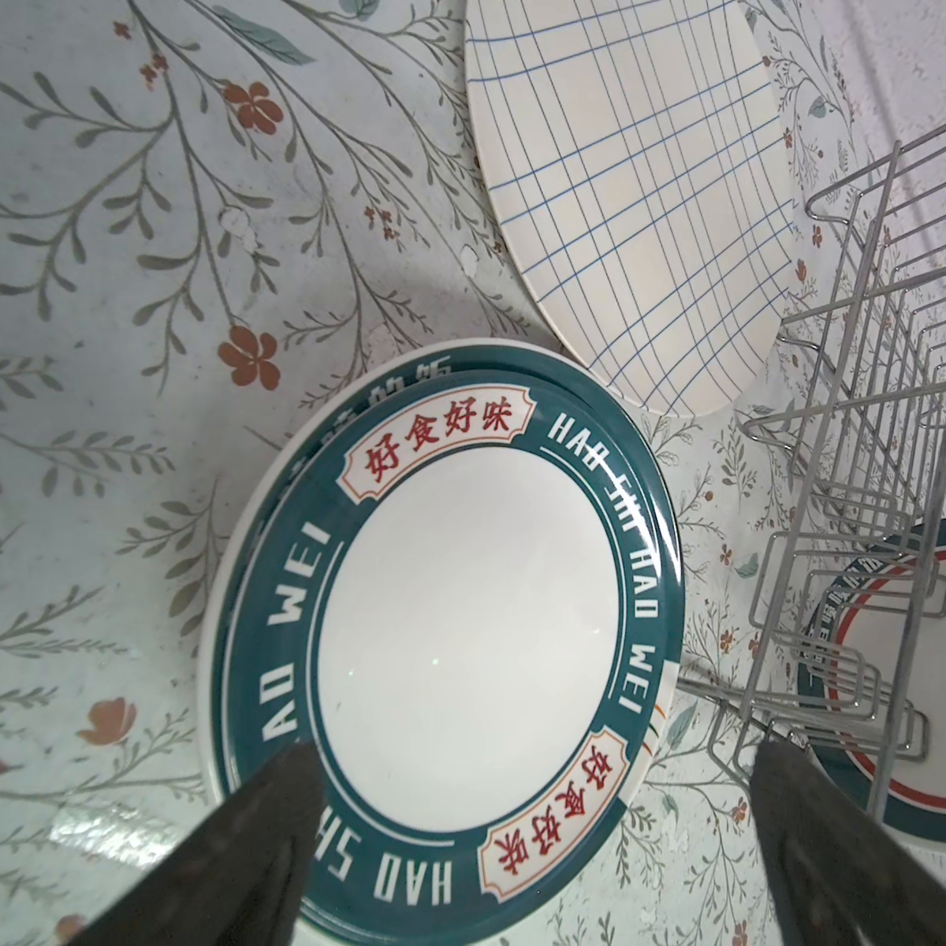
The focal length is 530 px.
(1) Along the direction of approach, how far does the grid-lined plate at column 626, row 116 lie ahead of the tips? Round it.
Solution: about 25 cm
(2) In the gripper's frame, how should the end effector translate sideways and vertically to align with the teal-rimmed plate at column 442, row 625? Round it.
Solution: left by 3 cm; down by 5 cm
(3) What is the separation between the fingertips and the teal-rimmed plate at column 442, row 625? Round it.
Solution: about 11 cm
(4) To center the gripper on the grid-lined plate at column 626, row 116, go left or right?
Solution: right
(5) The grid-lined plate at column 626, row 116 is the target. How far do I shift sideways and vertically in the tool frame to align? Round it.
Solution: right by 5 cm; up by 12 cm
